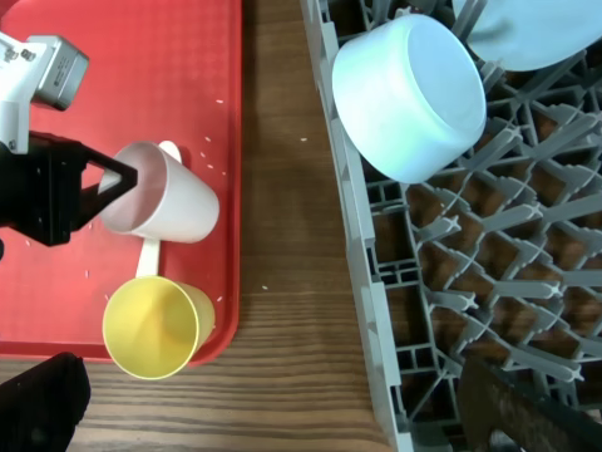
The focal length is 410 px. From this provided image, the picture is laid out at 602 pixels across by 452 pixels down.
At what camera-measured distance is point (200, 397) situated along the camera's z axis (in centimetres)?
37.0

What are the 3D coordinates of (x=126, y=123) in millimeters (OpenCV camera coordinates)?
(-180, -105, 404)

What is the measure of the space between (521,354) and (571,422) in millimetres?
294

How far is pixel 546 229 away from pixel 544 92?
0.380ft

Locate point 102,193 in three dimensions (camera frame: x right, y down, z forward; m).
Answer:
(-0.156, -0.025, 0.306)

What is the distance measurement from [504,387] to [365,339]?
0.854ft

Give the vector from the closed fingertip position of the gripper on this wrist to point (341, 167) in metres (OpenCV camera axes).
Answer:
(0.039, -0.081, 0.230)

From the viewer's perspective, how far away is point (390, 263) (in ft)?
1.19

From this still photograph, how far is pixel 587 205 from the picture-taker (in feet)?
0.99

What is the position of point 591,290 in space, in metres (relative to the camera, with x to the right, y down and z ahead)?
(0.231, 0.052, 0.343)

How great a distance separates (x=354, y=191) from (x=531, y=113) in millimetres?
203

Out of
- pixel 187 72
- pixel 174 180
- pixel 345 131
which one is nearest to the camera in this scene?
pixel 345 131

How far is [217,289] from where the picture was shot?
376mm

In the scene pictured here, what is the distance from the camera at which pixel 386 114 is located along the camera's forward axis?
0.26 metres

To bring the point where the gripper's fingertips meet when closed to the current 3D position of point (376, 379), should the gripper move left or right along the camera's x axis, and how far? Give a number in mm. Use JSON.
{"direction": "right", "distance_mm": 63}

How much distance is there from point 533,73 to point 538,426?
1.192 feet

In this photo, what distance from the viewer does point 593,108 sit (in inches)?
14.15

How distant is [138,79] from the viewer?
0.41m

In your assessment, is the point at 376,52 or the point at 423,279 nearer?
the point at 376,52

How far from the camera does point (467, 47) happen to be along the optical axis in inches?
13.69

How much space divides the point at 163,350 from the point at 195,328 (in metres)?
0.04

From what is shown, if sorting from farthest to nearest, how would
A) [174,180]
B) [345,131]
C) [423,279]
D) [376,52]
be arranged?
[423,279] > [174,180] > [345,131] > [376,52]

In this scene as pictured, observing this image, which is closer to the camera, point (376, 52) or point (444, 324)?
point (376, 52)

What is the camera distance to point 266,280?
1.242ft

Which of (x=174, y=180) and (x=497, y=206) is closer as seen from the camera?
(x=174, y=180)

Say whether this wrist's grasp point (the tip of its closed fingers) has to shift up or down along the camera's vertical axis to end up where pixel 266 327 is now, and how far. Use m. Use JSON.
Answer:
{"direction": "down", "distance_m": 0.058}

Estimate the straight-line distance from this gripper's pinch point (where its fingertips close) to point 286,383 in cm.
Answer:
29.2
